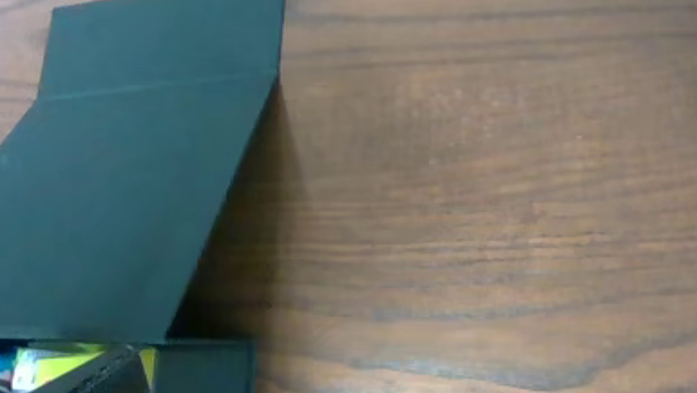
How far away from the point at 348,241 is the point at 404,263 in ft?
0.12

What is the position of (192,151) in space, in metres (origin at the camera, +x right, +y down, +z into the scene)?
(-0.090, -0.027, 0.358)

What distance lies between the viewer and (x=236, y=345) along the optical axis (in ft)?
1.09

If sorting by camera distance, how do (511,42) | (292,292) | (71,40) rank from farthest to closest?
(71,40)
(292,292)
(511,42)

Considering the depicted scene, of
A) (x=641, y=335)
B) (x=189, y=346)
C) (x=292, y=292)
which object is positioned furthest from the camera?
(x=292, y=292)

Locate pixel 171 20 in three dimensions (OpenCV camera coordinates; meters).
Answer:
(-0.124, -0.125, 0.430)

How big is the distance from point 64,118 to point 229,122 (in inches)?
5.51

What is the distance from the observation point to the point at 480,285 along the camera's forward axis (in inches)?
12.06

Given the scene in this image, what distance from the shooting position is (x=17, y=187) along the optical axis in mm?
394

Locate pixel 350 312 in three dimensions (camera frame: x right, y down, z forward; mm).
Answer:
(2, 64, 332)

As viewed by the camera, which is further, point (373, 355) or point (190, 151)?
point (190, 151)

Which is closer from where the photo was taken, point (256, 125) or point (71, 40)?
point (256, 125)

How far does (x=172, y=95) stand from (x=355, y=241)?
164 millimetres

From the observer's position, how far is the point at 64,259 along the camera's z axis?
0.33 meters

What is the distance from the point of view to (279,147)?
1.225 feet

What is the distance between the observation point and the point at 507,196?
0.31 meters

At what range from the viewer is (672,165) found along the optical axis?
28.0 centimetres

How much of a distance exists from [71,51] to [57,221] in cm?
16.4

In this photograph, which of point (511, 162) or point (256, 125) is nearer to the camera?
point (511, 162)

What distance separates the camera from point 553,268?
0.962 feet

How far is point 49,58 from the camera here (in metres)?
0.47

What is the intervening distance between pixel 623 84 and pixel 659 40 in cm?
3.1

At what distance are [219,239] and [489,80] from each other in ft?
0.62
